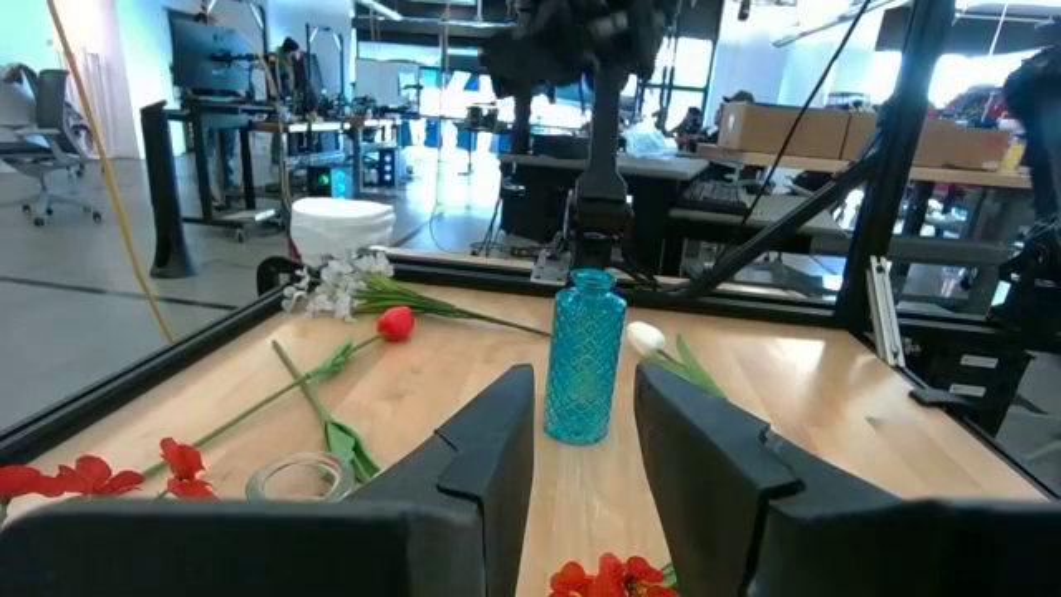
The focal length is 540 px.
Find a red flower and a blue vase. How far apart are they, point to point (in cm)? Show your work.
Red flower: at (87, 480), depth ≈ 24.1 cm
Blue vase: at (591, 309), depth ≈ 39.1 cm
Offset across the image ≈ 25.6 cm
Depth offset = 39.1 − 24.1 = 15.0 cm
Total distance = √(offset across the image² + depth offset²) = √(25.6² + 15.0²) = 29.7 cm
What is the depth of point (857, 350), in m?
0.680
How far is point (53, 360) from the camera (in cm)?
209.9
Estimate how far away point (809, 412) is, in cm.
51.1
